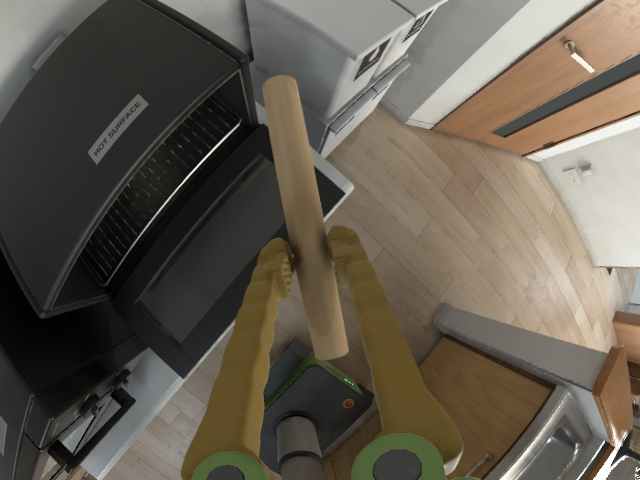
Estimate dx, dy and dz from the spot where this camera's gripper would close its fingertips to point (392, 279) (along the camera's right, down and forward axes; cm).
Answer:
(36.0, 18.5, 113.4)

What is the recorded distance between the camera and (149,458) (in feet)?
3.545

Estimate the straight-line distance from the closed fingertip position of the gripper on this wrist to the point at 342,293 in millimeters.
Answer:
1131

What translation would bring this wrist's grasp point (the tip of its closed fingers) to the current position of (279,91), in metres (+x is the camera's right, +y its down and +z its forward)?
(-0.023, -0.114, 0.004)

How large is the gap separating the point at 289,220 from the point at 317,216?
0.018m

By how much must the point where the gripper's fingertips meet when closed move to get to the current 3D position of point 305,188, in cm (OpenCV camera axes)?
(-0.3, -4.0, -0.3)

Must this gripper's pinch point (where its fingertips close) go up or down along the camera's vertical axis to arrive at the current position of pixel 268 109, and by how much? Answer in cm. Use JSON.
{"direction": "up", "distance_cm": 10.1}

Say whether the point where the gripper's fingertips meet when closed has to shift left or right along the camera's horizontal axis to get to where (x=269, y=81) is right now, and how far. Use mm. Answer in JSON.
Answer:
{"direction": "left", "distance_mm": 32}

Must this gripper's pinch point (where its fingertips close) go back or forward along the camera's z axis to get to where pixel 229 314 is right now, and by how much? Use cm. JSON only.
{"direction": "forward", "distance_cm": 14.1}

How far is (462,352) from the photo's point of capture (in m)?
1.051

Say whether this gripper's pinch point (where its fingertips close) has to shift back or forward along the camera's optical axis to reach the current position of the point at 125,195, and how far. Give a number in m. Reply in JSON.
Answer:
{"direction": "forward", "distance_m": 0.120}

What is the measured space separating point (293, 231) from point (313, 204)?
21mm

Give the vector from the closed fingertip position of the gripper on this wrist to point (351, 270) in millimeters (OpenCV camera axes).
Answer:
(20, 6, -51)

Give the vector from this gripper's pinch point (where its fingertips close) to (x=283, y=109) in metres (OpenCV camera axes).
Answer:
(-0.019, -0.098, 0.002)

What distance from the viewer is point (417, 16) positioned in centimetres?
45.4

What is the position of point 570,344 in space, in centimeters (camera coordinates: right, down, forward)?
(76.2, 31.8, 55.0)

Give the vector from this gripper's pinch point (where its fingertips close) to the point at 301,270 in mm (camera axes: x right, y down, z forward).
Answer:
(-5, 11, -7)

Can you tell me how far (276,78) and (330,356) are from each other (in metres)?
0.195

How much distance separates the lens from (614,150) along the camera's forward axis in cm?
88.3

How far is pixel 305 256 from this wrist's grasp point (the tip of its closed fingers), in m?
0.009
